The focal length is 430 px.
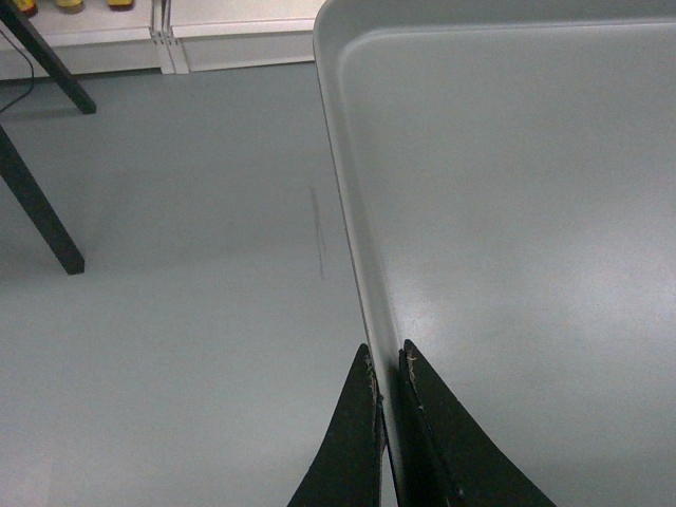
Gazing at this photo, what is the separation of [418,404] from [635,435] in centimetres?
6.0

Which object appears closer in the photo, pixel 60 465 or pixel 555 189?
pixel 555 189

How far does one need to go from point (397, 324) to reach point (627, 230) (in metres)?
0.076

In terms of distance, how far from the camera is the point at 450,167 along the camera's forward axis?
5.24 inches

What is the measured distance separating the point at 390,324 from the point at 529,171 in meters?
0.071

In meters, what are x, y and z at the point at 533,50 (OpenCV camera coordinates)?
(0.072, -0.080, 0.161)

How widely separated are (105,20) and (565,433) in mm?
1530

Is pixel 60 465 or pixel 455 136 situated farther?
pixel 60 465

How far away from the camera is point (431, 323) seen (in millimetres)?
107

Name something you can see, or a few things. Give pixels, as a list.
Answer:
- floor (181, 265)

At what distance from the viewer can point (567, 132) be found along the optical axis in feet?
0.470

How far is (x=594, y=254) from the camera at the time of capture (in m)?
0.120

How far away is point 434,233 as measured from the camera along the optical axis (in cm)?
12.0

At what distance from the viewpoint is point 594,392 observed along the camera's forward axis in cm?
10.2

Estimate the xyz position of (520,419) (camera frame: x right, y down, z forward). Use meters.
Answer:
(0.040, 0.037, 0.097)

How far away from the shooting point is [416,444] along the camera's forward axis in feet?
0.265

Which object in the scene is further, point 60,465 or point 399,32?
point 60,465

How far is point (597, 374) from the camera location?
0.340 ft
